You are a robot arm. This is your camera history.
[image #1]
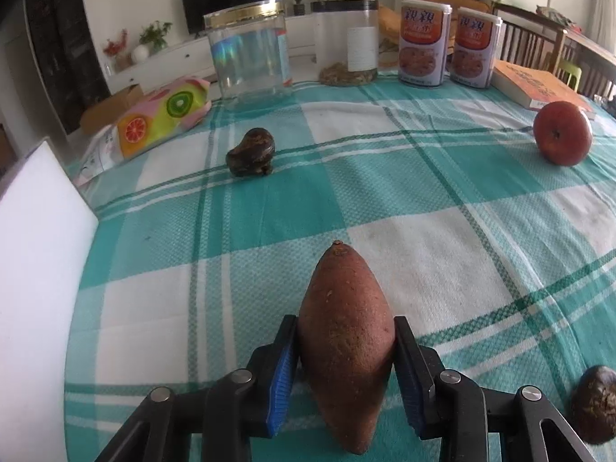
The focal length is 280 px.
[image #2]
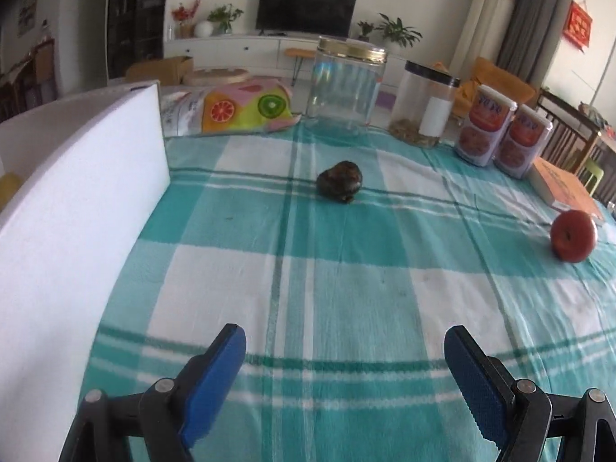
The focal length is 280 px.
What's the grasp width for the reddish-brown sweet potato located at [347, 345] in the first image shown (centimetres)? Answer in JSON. {"answer_cm": 3.6}
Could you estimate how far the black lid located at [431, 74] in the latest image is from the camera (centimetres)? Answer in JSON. {"answer_cm": 31.1}
